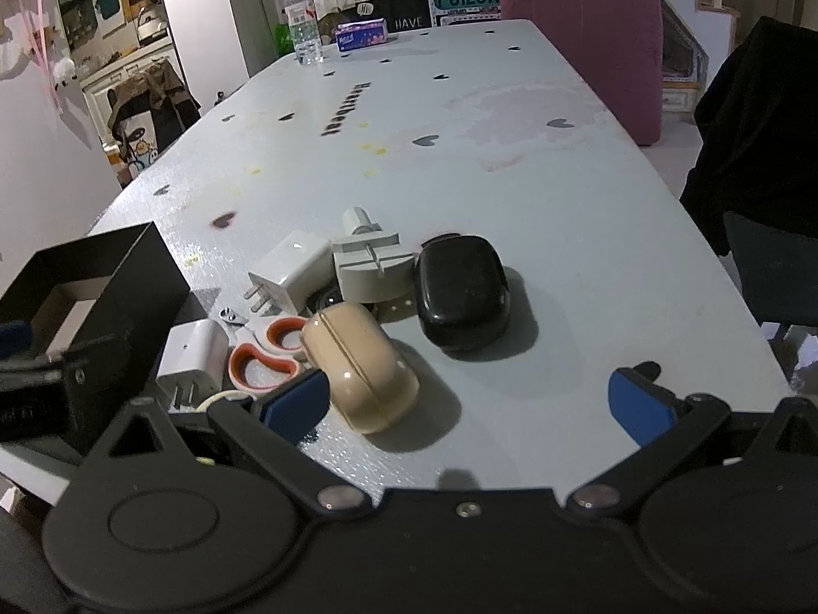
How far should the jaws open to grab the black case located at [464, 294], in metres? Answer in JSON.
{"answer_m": 0.051}
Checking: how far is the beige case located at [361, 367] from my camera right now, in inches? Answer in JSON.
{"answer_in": 7.2}
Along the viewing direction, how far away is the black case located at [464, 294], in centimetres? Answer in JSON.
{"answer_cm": 22.9}
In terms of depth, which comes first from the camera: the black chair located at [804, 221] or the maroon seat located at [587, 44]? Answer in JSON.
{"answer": "black chair"}
